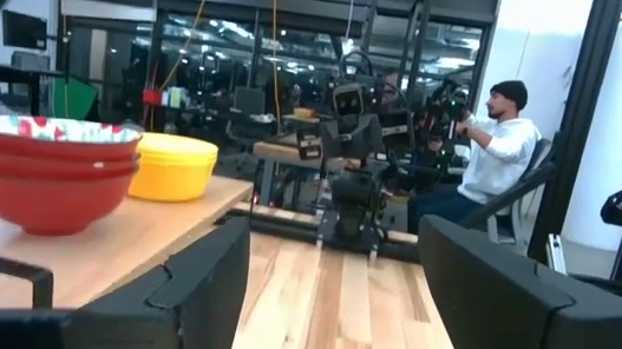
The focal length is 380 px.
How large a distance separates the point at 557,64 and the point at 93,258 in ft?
15.022

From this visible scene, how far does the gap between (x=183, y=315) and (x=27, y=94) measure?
489.2 centimetres

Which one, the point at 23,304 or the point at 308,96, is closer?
the point at 23,304

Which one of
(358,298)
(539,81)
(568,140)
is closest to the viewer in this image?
(358,298)

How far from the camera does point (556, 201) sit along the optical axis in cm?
69.4

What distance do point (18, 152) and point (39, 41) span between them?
14.980 ft

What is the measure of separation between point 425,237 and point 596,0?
784 millimetres

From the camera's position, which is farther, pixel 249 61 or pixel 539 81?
pixel 249 61

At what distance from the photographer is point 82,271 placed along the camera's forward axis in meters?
0.248

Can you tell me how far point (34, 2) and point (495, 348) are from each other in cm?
586.9

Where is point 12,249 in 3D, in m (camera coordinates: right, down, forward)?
(-0.208, 0.052, 0.259)

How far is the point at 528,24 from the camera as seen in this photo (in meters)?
3.855

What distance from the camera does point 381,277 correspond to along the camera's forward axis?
26.20 inches

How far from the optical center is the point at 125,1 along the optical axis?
14.839 ft

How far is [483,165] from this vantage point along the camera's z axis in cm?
217.5

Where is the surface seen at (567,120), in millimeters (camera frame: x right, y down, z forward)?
(450, -95, 674)

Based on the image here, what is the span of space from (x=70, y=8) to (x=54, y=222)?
555.3cm

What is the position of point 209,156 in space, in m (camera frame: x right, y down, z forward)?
(-0.115, -0.021, 0.430)

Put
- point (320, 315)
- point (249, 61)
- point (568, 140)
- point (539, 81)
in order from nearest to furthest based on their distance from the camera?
point (320, 315) < point (568, 140) < point (539, 81) < point (249, 61)

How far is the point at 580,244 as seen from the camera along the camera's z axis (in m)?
3.475

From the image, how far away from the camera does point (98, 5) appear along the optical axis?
179.37 inches

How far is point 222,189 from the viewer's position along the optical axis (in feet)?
1.676

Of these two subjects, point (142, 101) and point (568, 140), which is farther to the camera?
point (142, 101)
